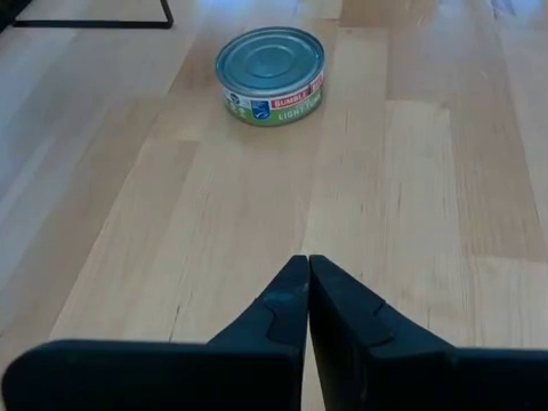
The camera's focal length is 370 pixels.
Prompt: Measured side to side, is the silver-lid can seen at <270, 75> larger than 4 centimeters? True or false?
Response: True.

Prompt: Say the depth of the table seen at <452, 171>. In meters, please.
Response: 0.239 meters.

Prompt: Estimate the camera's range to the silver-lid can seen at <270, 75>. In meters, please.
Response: 0.270 meters.

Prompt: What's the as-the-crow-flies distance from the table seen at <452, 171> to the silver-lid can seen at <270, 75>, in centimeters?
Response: 14.3 centimeters.

